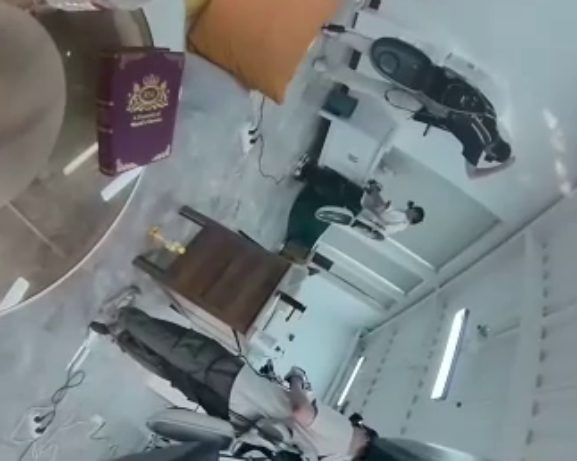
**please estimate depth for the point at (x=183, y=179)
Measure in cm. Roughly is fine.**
154

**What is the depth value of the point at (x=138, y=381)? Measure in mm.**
1954

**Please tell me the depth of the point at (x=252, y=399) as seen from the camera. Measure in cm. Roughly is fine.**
108

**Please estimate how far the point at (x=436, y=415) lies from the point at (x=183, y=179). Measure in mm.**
3438

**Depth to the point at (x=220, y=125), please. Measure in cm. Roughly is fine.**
161

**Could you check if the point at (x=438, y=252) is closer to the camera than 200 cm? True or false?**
False

